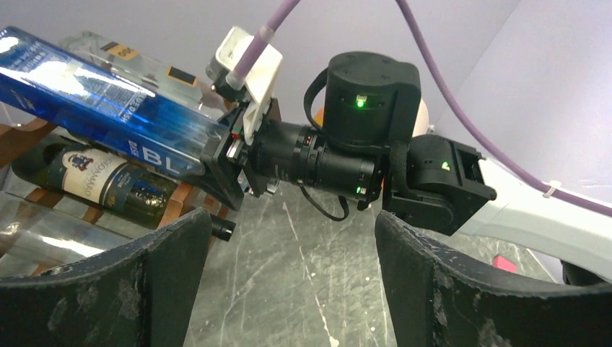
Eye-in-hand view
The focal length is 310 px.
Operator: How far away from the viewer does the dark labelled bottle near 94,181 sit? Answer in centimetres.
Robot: About 39.9 cm from the camera.
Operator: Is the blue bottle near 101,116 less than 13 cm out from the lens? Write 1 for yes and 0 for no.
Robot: 0
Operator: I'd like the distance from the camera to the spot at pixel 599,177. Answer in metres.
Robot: Its depth is about 0.694 m.
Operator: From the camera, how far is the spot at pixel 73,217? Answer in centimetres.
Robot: Around 37.7 cm.
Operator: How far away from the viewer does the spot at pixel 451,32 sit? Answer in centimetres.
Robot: Roughly 84.1 cm from the viewpoint.
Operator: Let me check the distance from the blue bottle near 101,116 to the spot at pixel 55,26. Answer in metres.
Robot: About 0.420 m.
